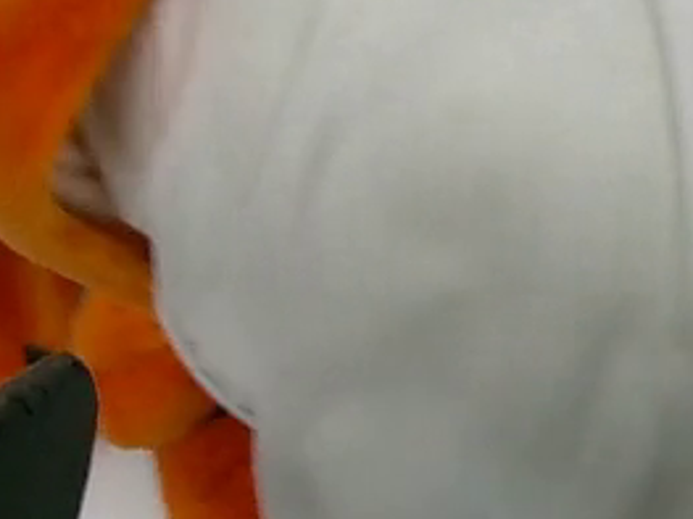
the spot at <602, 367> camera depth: 155 millimeters
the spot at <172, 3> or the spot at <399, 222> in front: the spot at <399, 222>
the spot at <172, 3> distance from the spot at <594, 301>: 99 millimeters
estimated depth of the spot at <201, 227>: 193 millimeters
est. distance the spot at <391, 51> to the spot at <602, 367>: 64 millimeters
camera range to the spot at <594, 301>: 156 millimeters
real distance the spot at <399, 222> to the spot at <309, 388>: 33 millimeters
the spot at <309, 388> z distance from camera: 180 millimeters
